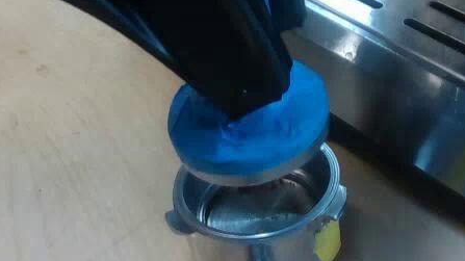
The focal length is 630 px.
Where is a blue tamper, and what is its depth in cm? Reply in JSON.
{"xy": [247, 133], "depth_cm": 18.5}
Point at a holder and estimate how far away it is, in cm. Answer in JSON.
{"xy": [226, 242], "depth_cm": 20.7}
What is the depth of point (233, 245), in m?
0.208
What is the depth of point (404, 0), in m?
0.259
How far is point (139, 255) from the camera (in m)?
0.257
